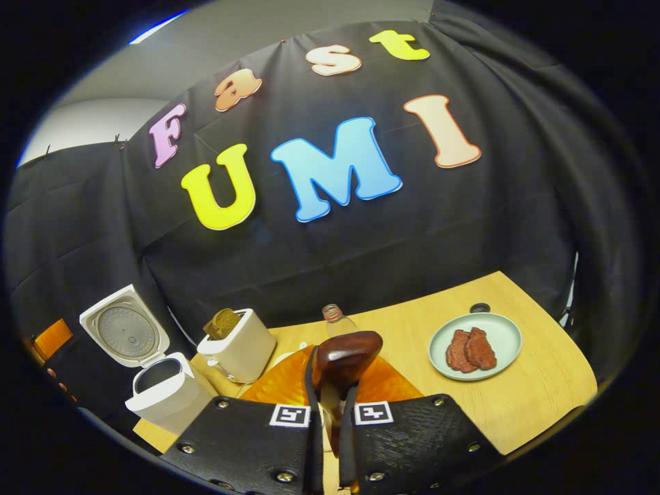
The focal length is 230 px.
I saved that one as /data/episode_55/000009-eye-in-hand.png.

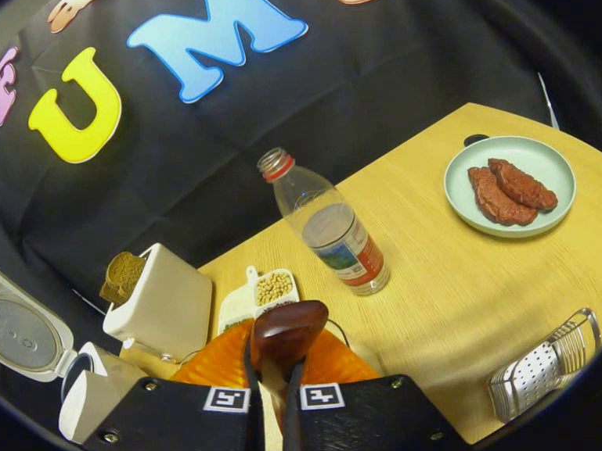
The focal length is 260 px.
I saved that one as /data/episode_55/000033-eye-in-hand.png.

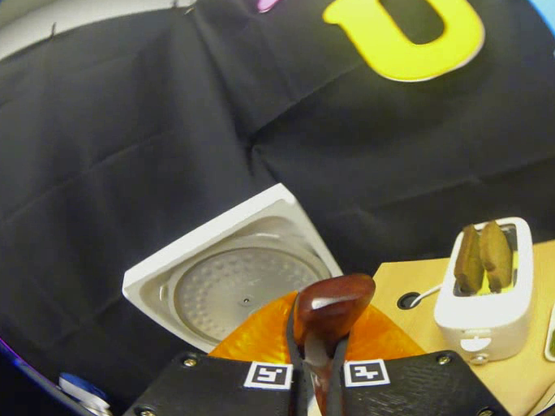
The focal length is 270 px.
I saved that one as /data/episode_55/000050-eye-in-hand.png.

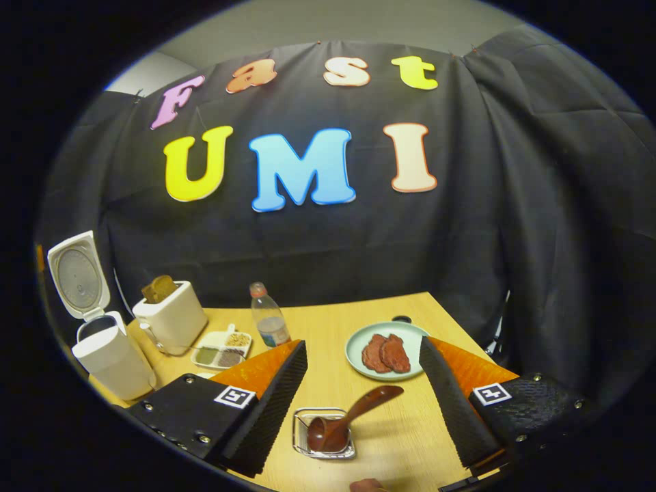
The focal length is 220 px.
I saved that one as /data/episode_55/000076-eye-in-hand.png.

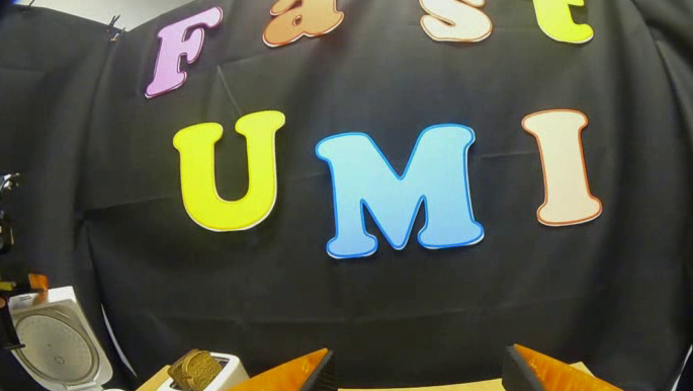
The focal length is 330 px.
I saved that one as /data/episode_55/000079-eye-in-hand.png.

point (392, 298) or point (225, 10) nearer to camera It looks like point (392, 298) is nearer.
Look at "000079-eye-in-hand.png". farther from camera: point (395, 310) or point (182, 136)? That would be point (182, 136).
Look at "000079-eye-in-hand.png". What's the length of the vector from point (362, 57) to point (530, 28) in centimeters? I'd say 46.0 centimeters.
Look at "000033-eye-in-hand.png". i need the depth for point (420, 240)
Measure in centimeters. I'd estimate 32.8 centimeters.
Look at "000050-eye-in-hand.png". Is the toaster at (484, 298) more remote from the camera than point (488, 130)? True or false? false
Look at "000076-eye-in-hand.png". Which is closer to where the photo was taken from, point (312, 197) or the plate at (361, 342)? The plate at (361, 342) is in front.
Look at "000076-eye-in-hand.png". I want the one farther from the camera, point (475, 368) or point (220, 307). Point (220, 307) is further away.
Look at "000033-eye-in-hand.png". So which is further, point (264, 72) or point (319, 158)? Point (319, 158), I'd say.
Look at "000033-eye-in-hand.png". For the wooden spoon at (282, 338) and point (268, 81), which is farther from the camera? Point (268, 81), it's more distant.
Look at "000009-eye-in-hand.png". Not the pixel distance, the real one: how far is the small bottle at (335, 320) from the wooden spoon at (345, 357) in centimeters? About 31.2 centimeters, straight-line.
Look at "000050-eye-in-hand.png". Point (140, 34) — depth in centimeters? I'd say 78.1 centimeters.
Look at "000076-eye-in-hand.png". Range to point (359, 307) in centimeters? The depth is 67.5 centimeters.
